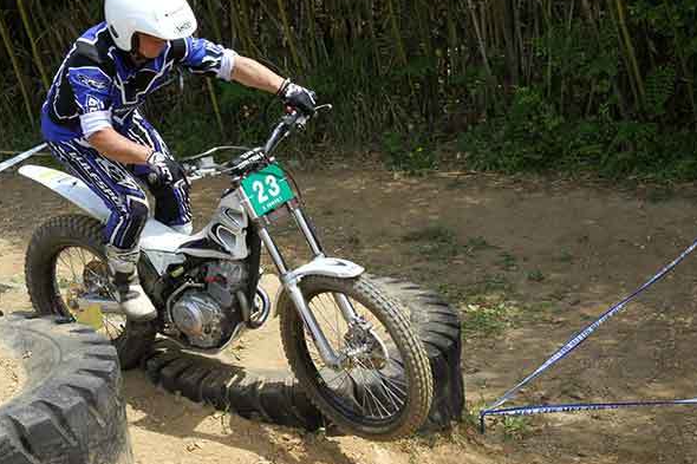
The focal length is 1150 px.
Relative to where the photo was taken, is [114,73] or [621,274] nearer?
[114,73]

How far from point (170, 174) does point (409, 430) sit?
125cm

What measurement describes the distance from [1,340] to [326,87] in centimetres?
459

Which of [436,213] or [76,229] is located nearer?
[76,229]

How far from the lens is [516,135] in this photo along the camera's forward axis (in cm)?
772

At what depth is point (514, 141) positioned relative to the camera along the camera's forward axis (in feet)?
25.3

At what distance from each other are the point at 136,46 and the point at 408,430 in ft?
5.79

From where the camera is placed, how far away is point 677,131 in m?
7.42

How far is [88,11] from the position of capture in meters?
8.95

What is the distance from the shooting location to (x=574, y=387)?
195 inches

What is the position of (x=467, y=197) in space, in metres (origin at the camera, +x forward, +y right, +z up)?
(7.34, 0.75, 0.22)

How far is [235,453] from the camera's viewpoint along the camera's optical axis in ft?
13.9

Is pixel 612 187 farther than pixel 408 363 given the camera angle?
Yes

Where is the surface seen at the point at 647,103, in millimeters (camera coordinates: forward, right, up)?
(7357, 1879, 809)

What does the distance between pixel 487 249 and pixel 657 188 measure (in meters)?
1.26

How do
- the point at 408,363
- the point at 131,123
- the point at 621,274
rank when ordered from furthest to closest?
the point at 621,274, the point at 131,123, the point at 408,363

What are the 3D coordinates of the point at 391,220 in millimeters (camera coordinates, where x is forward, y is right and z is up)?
(7157, 266, 73)

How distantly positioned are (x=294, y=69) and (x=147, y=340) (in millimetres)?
3971

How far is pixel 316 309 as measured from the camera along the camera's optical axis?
4.50 m

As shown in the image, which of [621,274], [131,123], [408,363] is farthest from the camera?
[621,274]

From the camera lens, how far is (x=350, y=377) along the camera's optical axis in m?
4.27

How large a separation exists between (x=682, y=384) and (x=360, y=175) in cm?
352

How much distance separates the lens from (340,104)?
8336mm
